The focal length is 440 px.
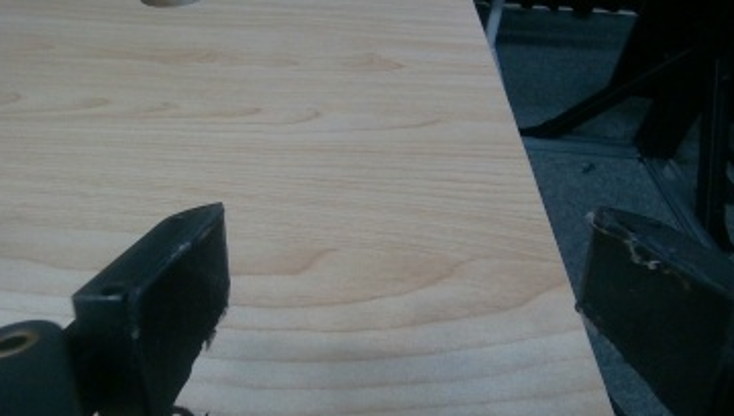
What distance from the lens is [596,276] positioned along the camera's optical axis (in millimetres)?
90

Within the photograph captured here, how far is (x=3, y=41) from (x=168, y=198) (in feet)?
0.710

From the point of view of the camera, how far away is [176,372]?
0.241ft

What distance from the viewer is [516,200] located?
0.648 ft

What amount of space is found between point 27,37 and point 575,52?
1.729 metres

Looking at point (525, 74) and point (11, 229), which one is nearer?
point (11, 229)

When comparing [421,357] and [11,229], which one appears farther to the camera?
[11,229]

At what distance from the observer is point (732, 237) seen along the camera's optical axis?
1.027 meters

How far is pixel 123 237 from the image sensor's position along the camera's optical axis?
172 millimetres

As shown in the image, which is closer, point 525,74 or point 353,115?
point 353,115

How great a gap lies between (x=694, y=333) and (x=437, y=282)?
0.098 meters

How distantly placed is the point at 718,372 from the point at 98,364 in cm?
9.1

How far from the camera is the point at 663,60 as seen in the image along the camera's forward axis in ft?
3.474

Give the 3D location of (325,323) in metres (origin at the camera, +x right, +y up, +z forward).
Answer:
(-0.014, -0.039, 0.148)

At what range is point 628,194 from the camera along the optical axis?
1118mm

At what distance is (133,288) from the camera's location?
0.063 m

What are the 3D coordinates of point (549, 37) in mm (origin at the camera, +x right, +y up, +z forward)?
(702, 656, 1712)

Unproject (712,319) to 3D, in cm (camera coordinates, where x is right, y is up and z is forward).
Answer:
(5.1, -1.6, 6.6)

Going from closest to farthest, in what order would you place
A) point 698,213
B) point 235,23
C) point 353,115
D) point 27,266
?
point 27,266
point 353,115
point 235,23
point 698,213

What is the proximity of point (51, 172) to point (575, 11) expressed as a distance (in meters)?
1.963

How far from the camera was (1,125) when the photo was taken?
0.222 m

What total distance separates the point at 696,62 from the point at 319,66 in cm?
109.6

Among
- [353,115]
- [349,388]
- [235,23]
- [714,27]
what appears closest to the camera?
[349,388]
